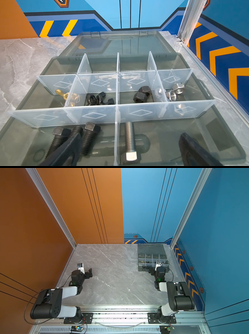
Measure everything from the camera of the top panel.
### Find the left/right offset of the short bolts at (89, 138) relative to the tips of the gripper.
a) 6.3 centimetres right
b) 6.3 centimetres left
b)

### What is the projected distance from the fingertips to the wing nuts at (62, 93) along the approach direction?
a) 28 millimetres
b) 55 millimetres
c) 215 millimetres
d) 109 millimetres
d)

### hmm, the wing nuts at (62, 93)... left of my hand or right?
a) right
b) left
b)

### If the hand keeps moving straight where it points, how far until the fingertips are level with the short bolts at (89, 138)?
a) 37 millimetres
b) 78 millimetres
a)

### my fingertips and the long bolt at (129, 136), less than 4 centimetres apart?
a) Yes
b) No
b)

